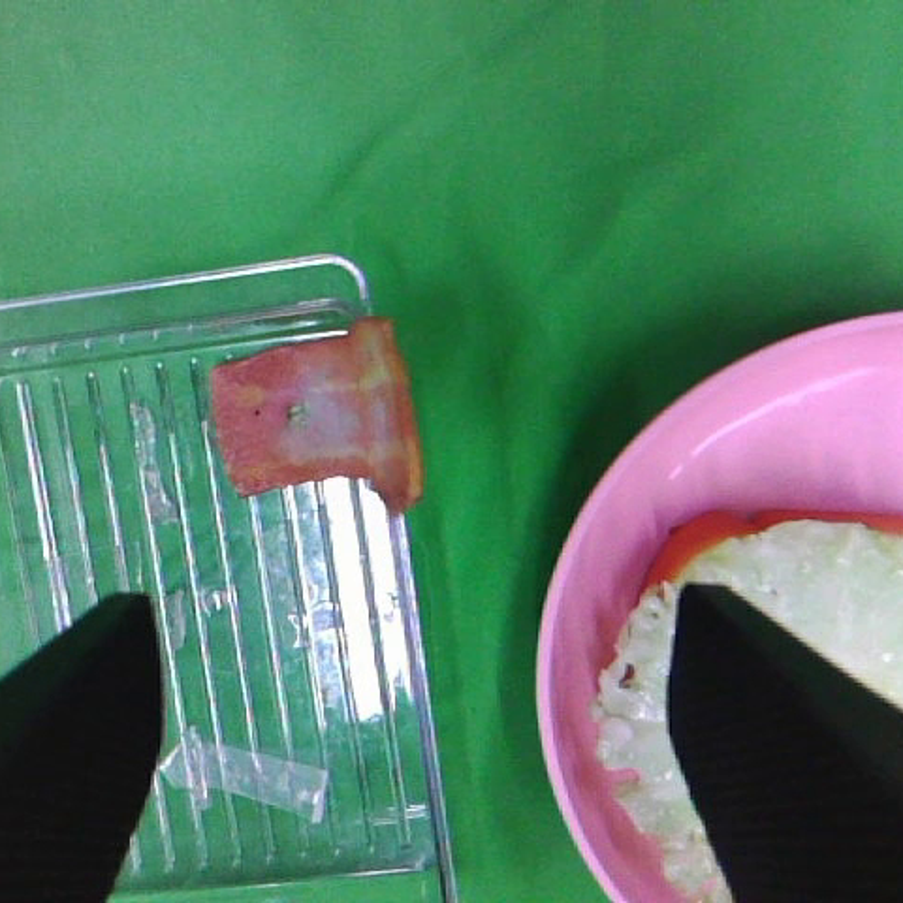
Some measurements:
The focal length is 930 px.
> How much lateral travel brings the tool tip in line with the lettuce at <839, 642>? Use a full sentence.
Taken left-right from the claw, the lettuce at <839, 642> is located 4.6 in right.
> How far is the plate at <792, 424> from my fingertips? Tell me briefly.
The plate at <792, 424> sits 7.2 in from the gripper's fingertips.
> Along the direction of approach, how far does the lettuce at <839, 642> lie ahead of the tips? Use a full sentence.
Along the gripper's pointing direction, the lettuce at <839, 642> lies ahead of the fingertips by 4.4 in.
